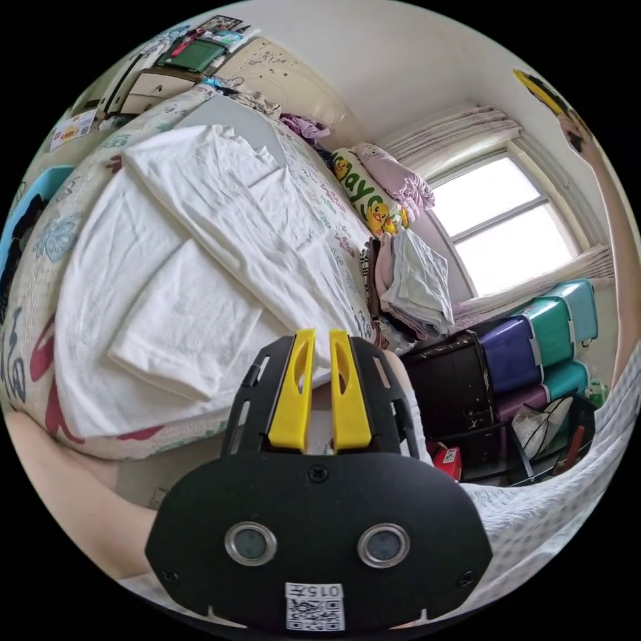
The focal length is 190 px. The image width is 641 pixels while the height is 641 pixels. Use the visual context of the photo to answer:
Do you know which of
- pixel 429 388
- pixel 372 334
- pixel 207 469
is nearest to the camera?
pixel 207 469

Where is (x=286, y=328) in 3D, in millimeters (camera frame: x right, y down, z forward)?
(-56, 2, 289)

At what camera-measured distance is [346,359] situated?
0.098m

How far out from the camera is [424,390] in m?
1.079

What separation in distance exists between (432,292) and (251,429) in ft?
2.535

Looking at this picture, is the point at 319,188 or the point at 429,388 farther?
the point at 429,388

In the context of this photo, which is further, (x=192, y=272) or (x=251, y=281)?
(x=251, y=281)

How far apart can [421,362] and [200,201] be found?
4.230 feet

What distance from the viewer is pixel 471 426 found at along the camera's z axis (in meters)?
0.819

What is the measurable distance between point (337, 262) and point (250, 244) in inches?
14.45

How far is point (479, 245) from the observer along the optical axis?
1.430m

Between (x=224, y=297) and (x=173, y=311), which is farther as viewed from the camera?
(x=224, y=297)

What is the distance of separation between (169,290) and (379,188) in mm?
1587

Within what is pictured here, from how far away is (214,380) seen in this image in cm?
17.4

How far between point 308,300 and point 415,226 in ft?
6.145

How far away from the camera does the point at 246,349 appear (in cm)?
22.7

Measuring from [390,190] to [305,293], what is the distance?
4.533ft

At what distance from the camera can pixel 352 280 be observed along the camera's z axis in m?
0.638

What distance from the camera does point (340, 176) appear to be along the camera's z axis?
1360mm

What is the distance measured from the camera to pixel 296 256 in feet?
1.140

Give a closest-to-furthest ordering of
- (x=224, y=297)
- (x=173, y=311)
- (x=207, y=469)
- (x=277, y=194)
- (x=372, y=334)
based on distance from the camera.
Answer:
(x=207, y=469) < (x=173, y=311) < (x=224, y=297) < (x=277, y=194) < (x=372, y=334)

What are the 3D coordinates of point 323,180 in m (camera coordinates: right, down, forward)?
(0.007, -0.924, 0.974)

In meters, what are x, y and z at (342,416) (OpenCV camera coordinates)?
(0.008, 0.035, 0.069)
